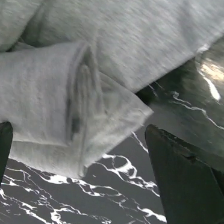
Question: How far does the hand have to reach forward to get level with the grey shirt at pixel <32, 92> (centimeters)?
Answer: 1.0 centimeters

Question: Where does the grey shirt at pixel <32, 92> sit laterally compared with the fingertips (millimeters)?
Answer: left by 27 millimeters

